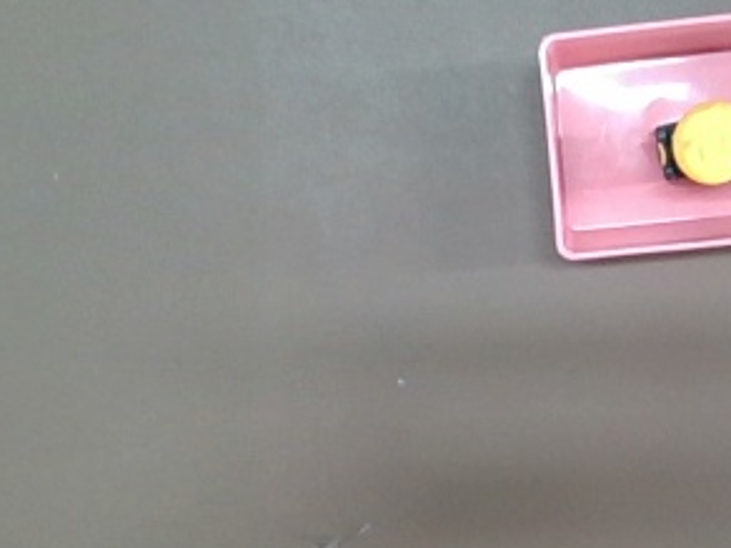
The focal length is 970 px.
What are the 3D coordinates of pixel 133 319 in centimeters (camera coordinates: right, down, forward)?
(-13.4, 2.8, 59.0)

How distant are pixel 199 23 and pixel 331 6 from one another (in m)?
0.075

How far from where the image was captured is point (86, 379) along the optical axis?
0.598 metres

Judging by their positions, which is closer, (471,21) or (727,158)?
(727,158)

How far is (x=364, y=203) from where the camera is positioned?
56.4 centimetres

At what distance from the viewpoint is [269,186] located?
57.1 cm

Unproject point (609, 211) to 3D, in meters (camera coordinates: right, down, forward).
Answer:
(0.138, -0.035, 0.541)

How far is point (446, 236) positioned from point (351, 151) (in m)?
0.071

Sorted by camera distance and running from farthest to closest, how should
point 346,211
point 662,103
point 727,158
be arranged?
point 346,211 > point 662,103 > point 727,158

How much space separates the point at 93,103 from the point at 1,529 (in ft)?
0.875

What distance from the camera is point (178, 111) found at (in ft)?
1.887

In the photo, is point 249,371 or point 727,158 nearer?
point 727,158

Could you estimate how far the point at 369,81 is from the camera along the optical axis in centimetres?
55.8

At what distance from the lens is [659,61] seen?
52.8 cm

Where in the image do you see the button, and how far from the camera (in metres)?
(714, 146), 0.451 metres

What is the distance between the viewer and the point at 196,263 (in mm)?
582

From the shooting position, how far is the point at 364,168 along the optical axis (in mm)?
563

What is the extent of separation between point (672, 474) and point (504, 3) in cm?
28.5
